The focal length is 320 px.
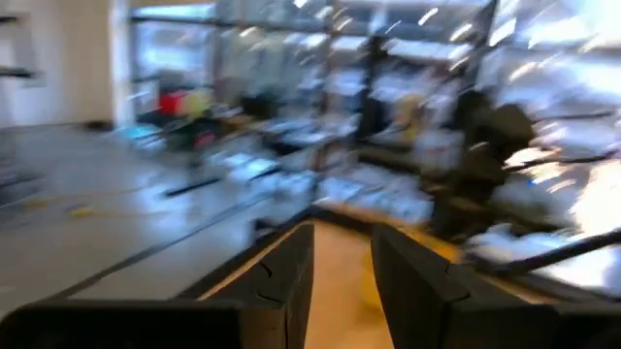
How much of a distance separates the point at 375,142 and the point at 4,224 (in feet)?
8.135

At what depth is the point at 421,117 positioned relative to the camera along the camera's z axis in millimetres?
1434

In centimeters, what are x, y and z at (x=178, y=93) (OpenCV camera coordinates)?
(-104.9, -65.3, 242.5)

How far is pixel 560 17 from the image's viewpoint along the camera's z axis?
236.6 centimetres

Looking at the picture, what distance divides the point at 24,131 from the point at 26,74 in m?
0.886

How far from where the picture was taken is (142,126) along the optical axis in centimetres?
421.6

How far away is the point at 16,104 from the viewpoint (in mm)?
3524

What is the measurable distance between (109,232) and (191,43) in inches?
104.51

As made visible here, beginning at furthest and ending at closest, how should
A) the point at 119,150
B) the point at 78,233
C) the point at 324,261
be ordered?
1. the point at 119,150
2. the point at 78,233
3. the point at 324,261

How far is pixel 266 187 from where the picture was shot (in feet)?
10.825

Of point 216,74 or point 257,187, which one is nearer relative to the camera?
point 257,187

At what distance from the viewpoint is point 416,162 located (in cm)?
104.8

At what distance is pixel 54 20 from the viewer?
11.728 feet

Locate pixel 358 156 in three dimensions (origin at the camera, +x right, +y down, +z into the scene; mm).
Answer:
(162, -76, 1135)

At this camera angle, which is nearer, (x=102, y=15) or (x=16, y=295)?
(x=16, y=295)

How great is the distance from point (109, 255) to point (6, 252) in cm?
54.4

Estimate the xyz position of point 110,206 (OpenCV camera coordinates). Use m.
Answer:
(-1.619, 0.226, 2.482)

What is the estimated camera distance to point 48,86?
369.9 cm

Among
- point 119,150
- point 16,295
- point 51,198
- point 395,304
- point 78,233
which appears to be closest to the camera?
point 395,304

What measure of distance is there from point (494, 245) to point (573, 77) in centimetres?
242.4

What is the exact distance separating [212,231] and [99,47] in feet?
10.609

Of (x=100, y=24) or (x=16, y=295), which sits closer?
(x=16, y=295)

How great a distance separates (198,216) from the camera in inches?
99.36
